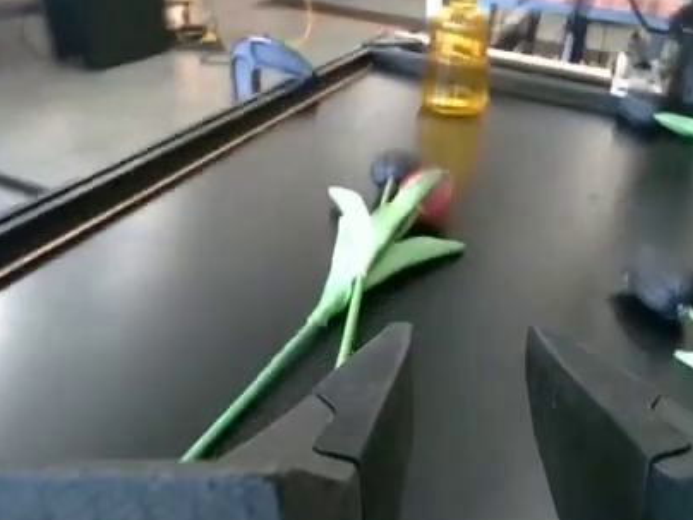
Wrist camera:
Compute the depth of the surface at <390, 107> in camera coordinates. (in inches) About 21.7in.
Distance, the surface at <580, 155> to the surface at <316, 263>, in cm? Approximately 27.8cm.
